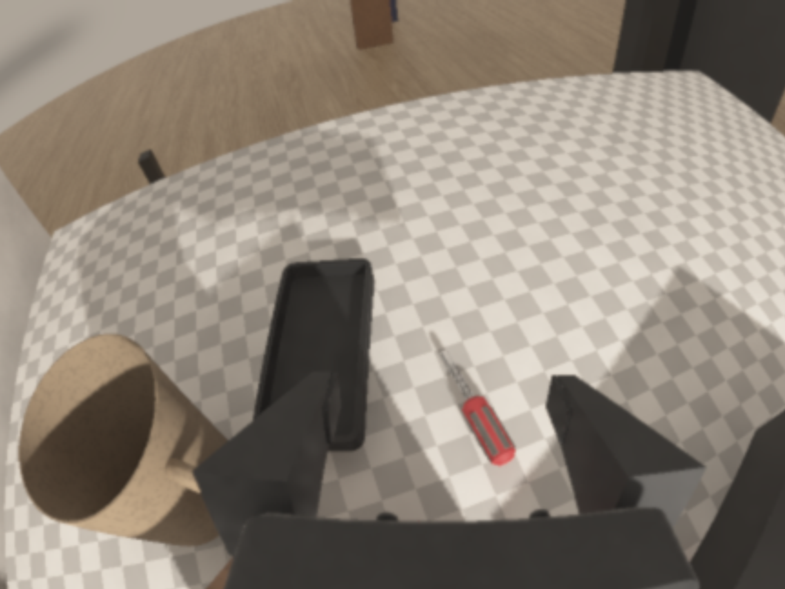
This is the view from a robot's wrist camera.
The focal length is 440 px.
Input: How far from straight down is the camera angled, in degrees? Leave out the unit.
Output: 38
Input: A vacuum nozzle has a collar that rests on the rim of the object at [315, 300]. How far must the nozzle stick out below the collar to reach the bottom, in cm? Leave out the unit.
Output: 1.3
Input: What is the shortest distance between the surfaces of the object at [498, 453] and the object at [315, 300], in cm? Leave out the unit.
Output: 4.6
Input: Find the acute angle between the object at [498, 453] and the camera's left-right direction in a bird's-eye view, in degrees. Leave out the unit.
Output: 67
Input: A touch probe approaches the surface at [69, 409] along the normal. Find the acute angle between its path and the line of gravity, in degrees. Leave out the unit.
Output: 87
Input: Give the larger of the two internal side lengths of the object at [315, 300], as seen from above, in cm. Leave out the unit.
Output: 12.7
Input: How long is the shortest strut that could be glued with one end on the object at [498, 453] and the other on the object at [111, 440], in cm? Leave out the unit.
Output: 11.9
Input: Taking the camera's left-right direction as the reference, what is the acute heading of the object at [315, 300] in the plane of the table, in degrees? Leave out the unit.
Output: 88
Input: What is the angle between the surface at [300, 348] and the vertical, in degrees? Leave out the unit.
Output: 90
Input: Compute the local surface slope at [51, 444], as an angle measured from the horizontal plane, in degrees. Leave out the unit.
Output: 87
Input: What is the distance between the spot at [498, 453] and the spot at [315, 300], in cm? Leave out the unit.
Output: 16.5
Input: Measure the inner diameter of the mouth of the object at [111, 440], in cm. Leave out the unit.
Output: 9.1
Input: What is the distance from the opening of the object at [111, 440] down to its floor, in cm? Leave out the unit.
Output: 10.1
